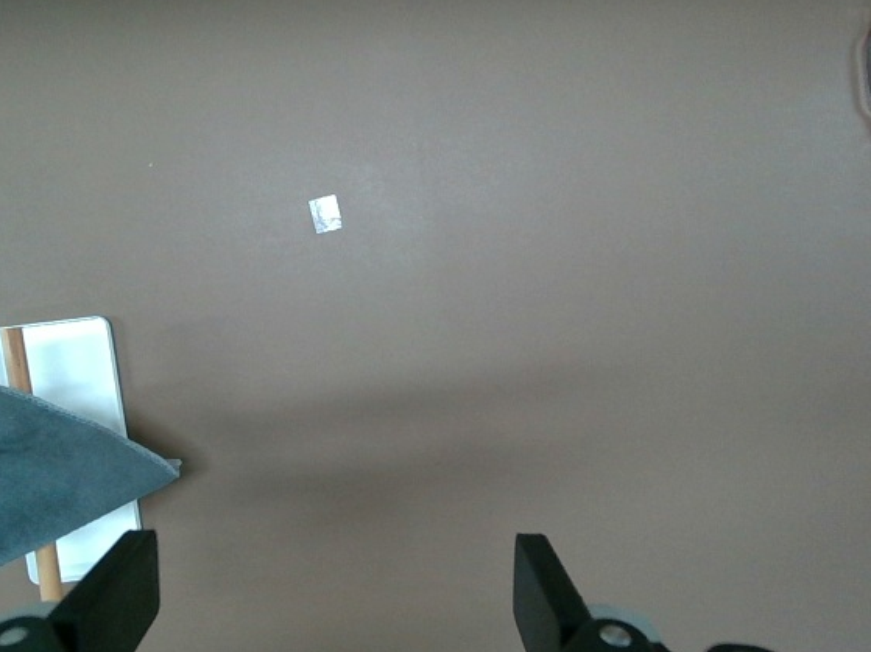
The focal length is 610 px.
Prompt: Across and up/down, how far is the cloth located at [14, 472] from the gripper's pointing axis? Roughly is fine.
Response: left: 25 cm; down: 7 cm

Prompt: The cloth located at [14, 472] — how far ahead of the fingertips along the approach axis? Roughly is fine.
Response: 26 cm

